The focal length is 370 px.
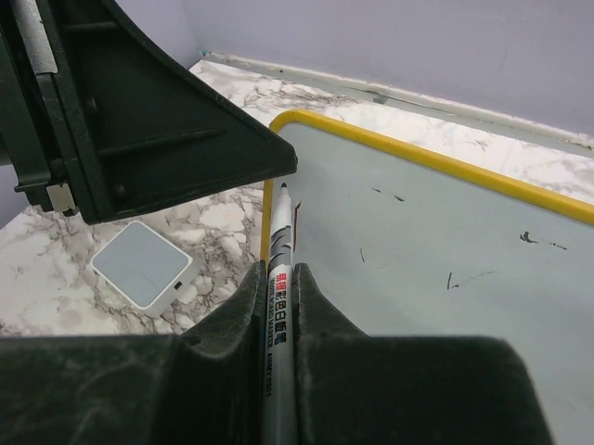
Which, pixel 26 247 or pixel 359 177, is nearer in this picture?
pixel 359 177

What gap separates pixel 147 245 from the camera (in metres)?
0.39

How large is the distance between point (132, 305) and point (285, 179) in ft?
0.86

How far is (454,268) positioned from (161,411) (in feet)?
0.49

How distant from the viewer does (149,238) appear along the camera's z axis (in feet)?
1.28

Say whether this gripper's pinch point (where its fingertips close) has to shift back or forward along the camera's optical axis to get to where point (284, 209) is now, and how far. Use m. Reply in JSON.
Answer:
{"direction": "forward", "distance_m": 0.020}

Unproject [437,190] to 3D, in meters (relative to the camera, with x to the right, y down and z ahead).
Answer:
(0.058, -0.015, 0.153)

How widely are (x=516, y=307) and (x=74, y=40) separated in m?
0.19

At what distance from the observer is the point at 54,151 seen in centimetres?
12.0

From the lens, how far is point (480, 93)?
453 millimetres

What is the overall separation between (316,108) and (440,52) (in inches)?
6.70

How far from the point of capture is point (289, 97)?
53.3 centimetres

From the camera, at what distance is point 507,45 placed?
0.39 metres

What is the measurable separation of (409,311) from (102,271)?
32.4 cm

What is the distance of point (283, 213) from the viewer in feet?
0.55

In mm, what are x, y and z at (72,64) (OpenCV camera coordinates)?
(-71, -51, 113)

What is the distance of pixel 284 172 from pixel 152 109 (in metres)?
0.06

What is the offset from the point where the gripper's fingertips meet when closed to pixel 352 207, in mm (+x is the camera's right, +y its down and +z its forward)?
(32, -29, 34)

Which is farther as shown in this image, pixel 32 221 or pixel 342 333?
pixel 32 221

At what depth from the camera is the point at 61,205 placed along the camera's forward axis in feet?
0.40

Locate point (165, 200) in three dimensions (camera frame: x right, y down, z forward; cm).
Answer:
(-5.1, -0.9, 13.8)

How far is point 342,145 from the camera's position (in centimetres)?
17.2

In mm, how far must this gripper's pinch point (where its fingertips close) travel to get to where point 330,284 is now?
73

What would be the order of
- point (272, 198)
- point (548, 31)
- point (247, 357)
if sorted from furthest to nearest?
point (548, 31)
point (272, 198)
point (247, 357)

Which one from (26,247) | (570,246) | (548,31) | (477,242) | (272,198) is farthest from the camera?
(26,247)

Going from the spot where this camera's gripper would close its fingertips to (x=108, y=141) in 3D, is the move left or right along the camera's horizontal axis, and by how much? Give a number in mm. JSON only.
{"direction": "left", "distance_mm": 62}
